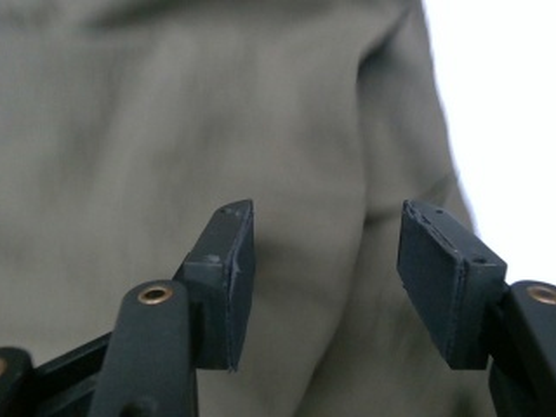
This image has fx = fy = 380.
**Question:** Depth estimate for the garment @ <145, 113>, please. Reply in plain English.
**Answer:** The estimated depth of the garment @ <145, 113> from the camera is 16.8 centimetres.

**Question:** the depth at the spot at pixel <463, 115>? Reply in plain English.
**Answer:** Measured from the camera, the spot at pixel <463, 115> is 18.2 centimetres away.

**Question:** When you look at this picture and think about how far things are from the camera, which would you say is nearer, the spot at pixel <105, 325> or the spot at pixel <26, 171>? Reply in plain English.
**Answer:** Comparing the spot at pixel <105, 325> and the spot at pixel <26, 171>, the smaller distance from the camera belongs to the spot at pixel <105, 325>.

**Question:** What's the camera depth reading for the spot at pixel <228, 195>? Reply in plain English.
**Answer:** The distance between the lens and the spot at pixel <228, 195> is 15.8 centimetres.

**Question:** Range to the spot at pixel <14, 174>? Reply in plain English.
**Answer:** The spot at pixel <14, 174> lies at roughly 15.8 centimetres from the camera.

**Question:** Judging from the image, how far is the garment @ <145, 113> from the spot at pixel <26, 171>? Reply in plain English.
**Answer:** As the crow flies, the garment @ <145, 113> to the spot at pixel <26, 171> is 5.3 centimetres.

